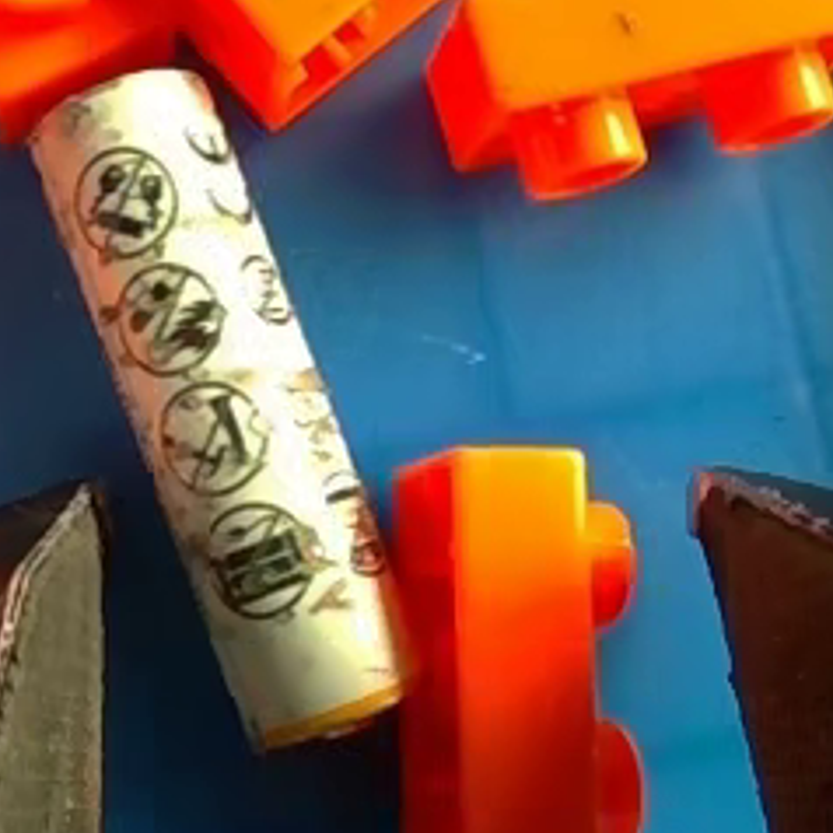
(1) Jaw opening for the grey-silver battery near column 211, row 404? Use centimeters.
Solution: 1.3 cm
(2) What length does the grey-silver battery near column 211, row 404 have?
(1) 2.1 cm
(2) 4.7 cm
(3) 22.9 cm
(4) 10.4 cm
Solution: (2) 4.7 cm
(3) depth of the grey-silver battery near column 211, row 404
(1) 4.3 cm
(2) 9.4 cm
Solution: (2) 9.4 cm
